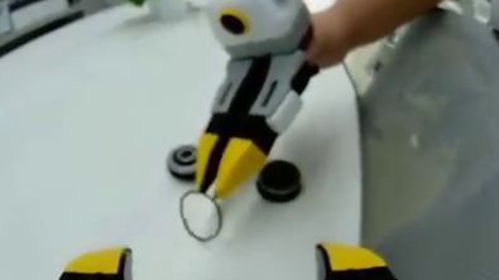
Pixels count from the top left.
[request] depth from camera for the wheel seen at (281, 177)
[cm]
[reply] Estimated at 23.7 centimeters.
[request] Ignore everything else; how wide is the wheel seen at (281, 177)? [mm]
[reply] It's about 40 millimeters across.
